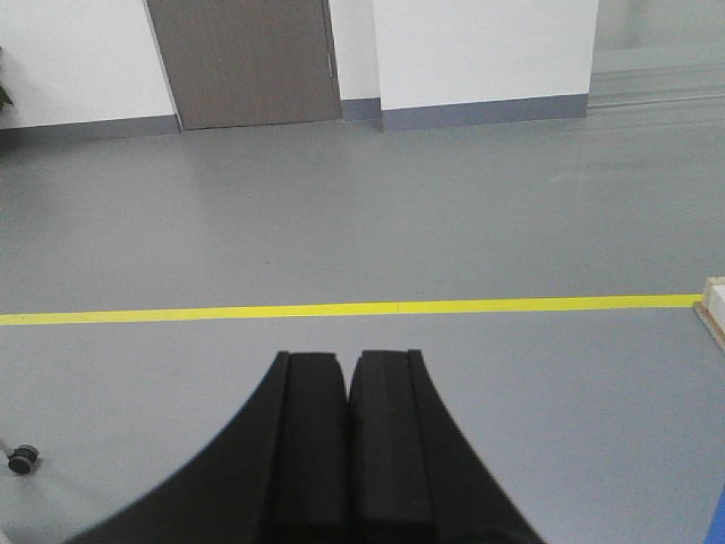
> Please report the distance between the lens and the white wall located at 487,51. No need to be exact.
2.5 metres
> The small caster located at 19,459 — depth? No need to be exact.
1.2 metres
> Need depth of the brown door located at 244,59 from the camera. No need to be exact.
2.9 metres
> Taking depth into account, what's the distance between the brown door located at 244,59 and the wooden block located at 714,307? No need to be exact.
2.4 metres
> What's the camera depth reading for the wooden block located at 714,307? No need to be exact.
1.4 metres
> please estimate depth for the point at 483,314
No need to be exact.
1.5 metres
